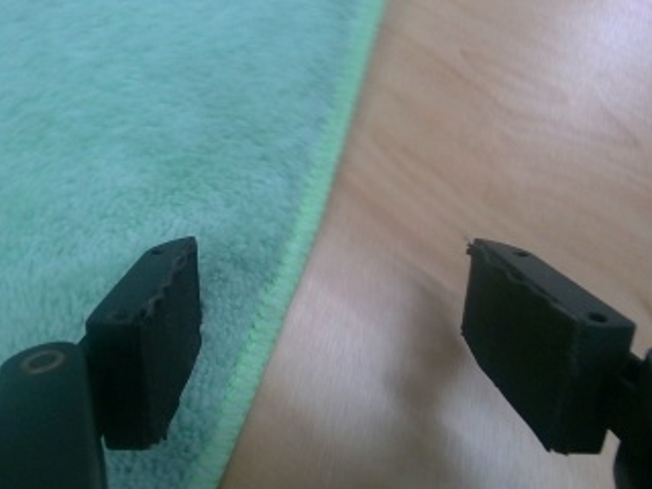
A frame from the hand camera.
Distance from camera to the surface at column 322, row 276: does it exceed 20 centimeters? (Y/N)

N.

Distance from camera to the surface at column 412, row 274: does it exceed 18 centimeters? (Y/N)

N.

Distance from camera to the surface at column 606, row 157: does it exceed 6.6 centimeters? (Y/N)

Y.

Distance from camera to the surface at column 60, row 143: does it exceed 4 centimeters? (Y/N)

Y.

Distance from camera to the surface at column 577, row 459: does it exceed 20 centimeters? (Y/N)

N.

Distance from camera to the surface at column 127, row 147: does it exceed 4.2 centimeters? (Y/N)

Y.

